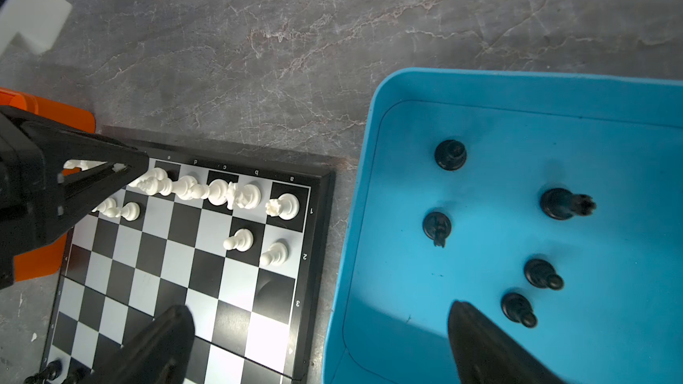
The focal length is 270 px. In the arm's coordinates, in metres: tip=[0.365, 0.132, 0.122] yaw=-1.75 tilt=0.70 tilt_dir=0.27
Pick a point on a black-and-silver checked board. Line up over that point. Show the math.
Black-and-silver checked board: pixel (142, 265)
Going straight down, the gripper lands at: (366, 259)
Gap right in the picture ≈ -0.201 m
Gap up in the picture ≈ -0.014 m
Picture right, in the arm's axes = (cos(yaw), sin(yaw)) = (cos(-1.75), sin(-1.75)) = (-0.178, -0.984)
Picture up, in the arm's axes = (-sin(yaw), cos(yaw)) = (0.984, -0.178)
Move = gap right · picture right + gap up · picture up = -0.201 · (-0.178, -0.984) + (-0.014) · (0.984, -0.178) = (0.022, 0.200) m
Goal = tip + move = (0.365, 0.132) + (0.022, 0.200) = (0.387, 0.332) m
Length of the move = √(0.022² + 0.200²) = 0.201 m
Lined up before moving (within 0.02 m)? 0.201 ≥ 0.02, so no
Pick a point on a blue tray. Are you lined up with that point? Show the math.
Blue tray: pixel (611, 137)
Going straight down, the gripper lands at: (366, 259)
Gap right in the picture ≈ 0.146 m
Gap up in the picture ≈ 0.073 m
Picture right, in the arm's axes = (cos(yaw), sin(yaw)) = (cos(-1.75), sin(-1.75)) = (-0.178, -0.984)
Picture up, in the arm's axes = (-sin(yaw), cos(yaw)) = (0.984, -0.178)
Move = gap right · picture right + gap up · picture up = 0.146 · (-0.178, -0.984) + 0.073 · (0.984, -0.178) = (0.046, -0.157) m
Goal = tip + move = (0.365, 0.132) + (0.046, -0.157) = (0.411, -0.025) m
Length of the move = √(0.046² + (-0.157)²) = 0.164 m
Lined up (within 0.02 m)? 0.164 ≥ 0.02, so no
